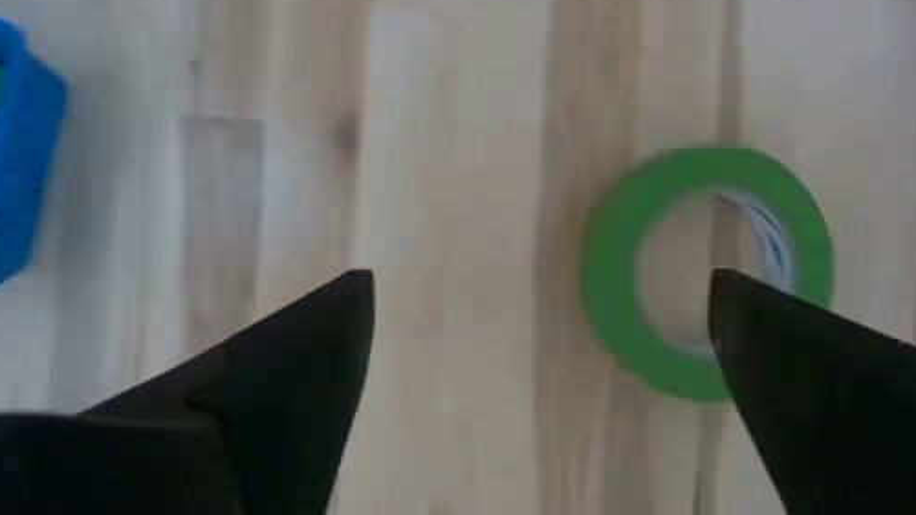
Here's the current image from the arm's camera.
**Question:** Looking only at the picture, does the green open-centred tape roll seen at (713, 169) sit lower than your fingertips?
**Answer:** No.

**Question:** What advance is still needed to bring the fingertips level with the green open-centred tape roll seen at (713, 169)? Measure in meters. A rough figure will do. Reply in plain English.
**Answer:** The along-axis distance from the fingertips to the green open-centred tape roll seen at (713, 169) works out to 0.18 meters.

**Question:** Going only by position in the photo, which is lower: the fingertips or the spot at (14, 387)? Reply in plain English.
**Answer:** In the photo, the spot at (14, 387) appears lower than the fingertips.

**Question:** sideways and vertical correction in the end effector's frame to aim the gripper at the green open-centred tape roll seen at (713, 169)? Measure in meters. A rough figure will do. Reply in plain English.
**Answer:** In the gripper's own frame, pointing the fingers straight at the green open-centred tape roll seen at (713, 169) calls for a shift of 0.10 meters right and 0.03 meters down.

